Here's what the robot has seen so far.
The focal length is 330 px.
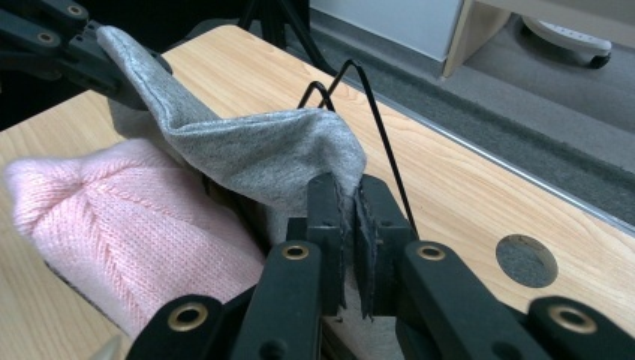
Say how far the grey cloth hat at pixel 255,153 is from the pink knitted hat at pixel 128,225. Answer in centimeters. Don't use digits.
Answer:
Five centimetres
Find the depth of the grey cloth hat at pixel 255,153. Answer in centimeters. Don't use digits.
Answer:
Ten centimetres
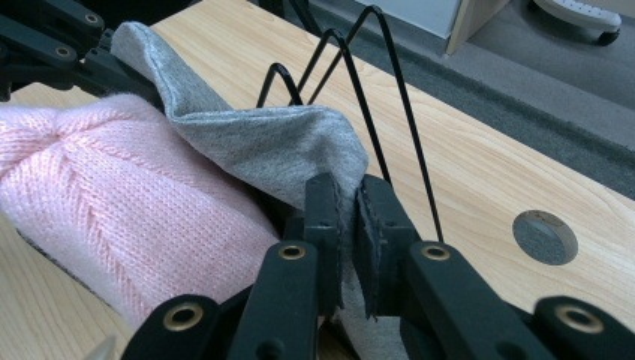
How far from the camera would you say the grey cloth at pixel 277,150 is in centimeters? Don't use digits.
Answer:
Ten centimetres
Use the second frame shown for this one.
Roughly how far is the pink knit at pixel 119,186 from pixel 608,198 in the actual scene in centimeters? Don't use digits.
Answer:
Thirty-seven centimetres
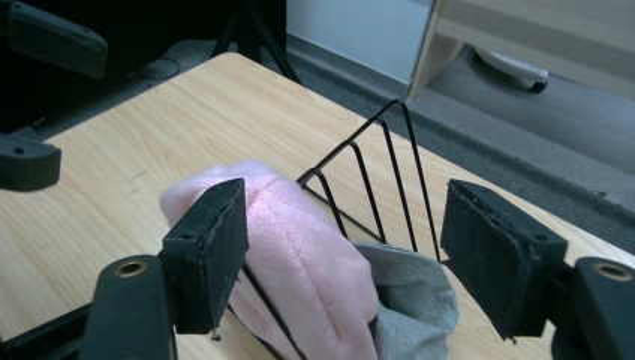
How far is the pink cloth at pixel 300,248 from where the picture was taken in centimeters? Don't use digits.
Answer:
Fourteen centimetres
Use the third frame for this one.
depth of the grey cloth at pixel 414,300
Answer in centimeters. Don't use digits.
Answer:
Twenty-six centimetres
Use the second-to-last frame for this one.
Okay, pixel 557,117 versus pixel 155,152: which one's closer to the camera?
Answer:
Pixel 155,152
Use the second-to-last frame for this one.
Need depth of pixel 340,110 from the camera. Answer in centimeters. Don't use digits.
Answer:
Thirty-six centimetres
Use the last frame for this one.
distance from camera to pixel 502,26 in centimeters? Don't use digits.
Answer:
One hundred eleven centimetres
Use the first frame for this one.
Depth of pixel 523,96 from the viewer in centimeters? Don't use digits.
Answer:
One hundred twenty-seven centimetres
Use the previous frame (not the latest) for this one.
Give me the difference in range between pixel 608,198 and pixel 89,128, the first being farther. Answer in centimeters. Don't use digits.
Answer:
Twenty centimetres
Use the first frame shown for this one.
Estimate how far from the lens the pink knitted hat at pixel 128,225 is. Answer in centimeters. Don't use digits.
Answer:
Ten centimetres
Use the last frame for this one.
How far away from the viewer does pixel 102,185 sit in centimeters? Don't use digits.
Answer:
Thirty-nine centimetres
